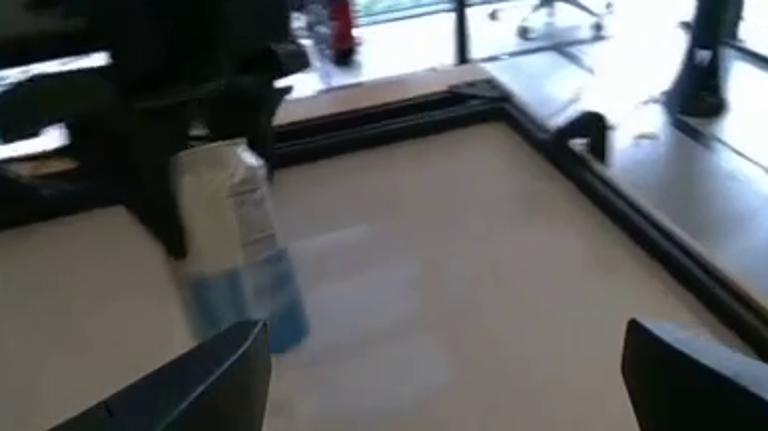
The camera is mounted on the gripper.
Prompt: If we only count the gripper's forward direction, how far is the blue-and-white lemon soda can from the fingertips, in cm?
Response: 21.4cm.

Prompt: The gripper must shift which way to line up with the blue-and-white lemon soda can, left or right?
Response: Left.

